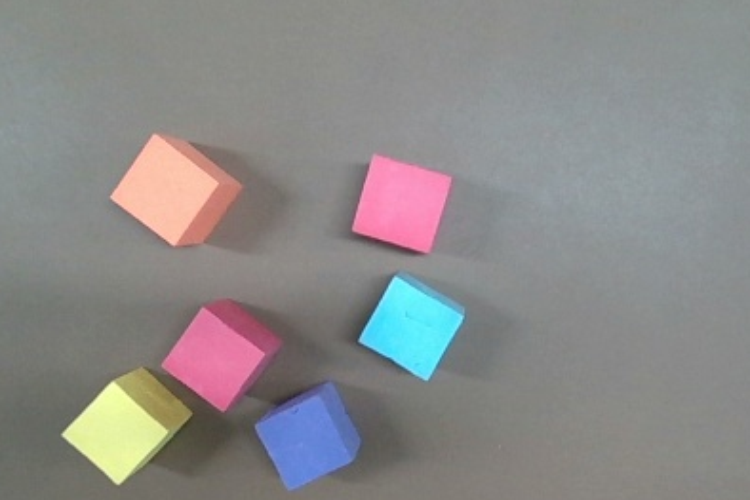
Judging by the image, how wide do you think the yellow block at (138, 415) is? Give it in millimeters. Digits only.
79

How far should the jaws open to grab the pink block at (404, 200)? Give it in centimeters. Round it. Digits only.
6

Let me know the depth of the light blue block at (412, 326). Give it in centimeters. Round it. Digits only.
56

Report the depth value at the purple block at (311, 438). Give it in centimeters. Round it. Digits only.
57

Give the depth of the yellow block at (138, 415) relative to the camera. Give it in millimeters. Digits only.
573

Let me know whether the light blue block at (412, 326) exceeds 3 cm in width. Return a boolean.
True

